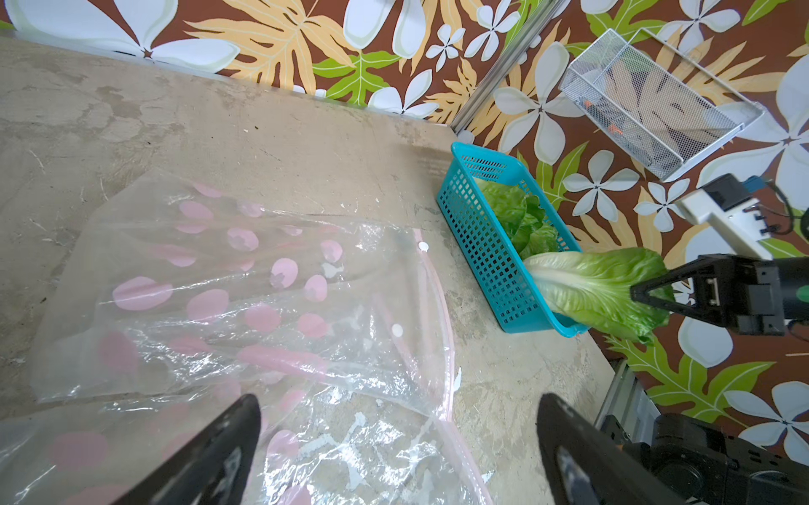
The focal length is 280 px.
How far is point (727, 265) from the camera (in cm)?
29.0
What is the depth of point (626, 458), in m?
0.07
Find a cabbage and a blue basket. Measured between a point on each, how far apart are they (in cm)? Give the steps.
Cabbage: pixel (585, 283), depth ≈ 38.9 cm
Blue basket: pixel (518, 304), depth ≈ 44.0 cm
Difference in the image plane ≈ 8.0 cm
Depth difference = 44.0 − 38.9 = 5.1 cm
Straight-line distance = √(difference in the image plane² + depth difference²) = √(8.0² + 5.1²) = 9.5 cm
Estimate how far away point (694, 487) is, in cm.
34.8
